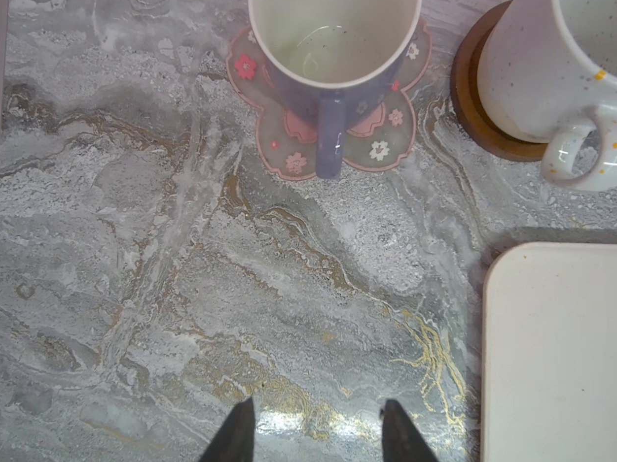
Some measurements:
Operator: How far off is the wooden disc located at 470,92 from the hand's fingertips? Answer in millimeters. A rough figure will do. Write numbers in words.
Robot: Two hundred thirty-one millimetres.
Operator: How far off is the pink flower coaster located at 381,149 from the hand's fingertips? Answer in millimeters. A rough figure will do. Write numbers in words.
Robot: One hundred ninety-three millimetres.
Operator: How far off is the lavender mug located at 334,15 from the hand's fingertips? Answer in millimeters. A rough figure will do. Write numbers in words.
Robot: Two hundred forty-six millimetres.
